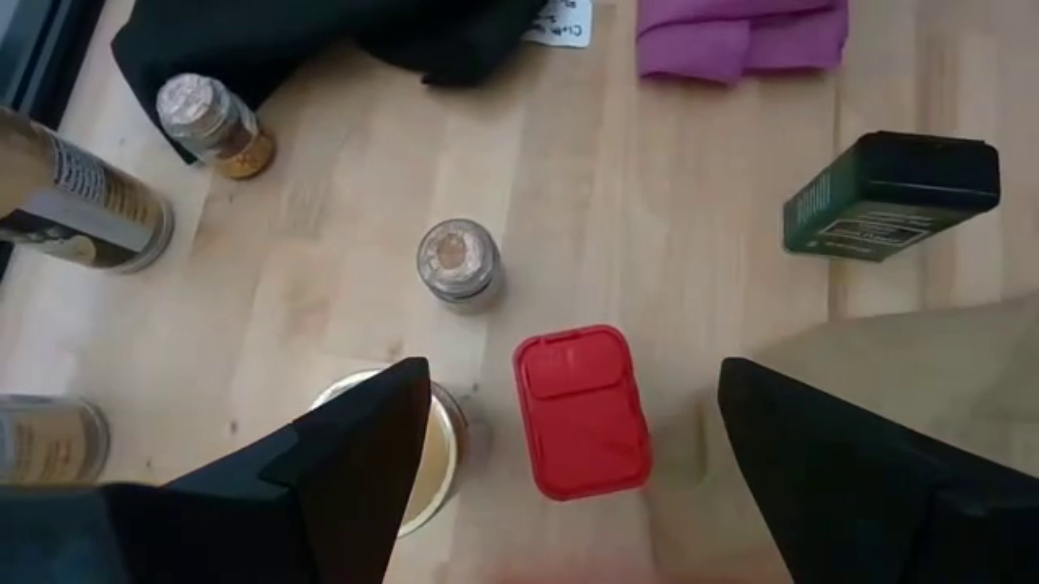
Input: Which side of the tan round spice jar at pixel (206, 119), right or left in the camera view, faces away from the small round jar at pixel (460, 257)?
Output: Left
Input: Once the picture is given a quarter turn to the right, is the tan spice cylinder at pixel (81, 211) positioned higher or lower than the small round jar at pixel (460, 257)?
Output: Higher
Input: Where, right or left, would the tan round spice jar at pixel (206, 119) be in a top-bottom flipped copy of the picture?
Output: Left
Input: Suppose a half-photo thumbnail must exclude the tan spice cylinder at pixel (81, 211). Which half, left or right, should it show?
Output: Right
